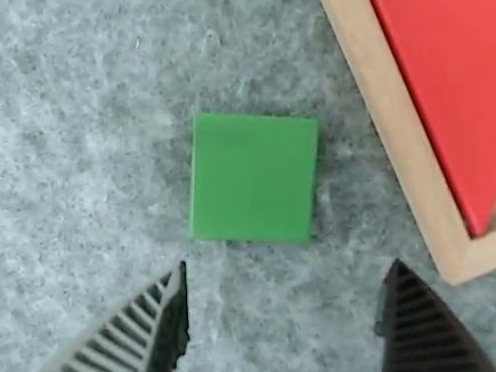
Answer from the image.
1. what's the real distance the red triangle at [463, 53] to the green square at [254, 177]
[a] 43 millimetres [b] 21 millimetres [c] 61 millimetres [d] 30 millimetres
[c] 61 millimetres
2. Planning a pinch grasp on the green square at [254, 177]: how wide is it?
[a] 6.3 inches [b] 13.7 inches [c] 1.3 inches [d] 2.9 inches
[c] 1.3 inches
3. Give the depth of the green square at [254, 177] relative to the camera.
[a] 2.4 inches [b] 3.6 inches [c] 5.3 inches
[c] 5.3 inches
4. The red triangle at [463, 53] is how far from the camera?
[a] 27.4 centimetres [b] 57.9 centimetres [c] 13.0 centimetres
[c] 13.0 centimetres
